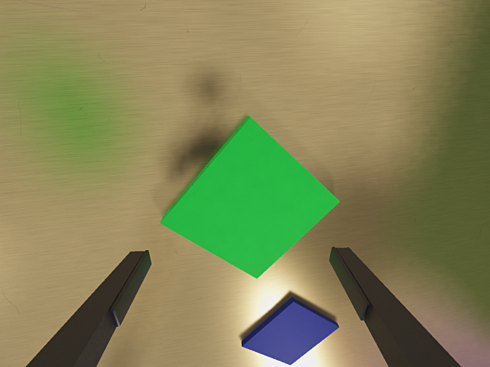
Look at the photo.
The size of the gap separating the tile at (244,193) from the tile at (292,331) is 57 mm.
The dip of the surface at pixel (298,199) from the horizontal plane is 0 deg.
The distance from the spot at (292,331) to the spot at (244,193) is 185 mm.
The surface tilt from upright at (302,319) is 90 deg.
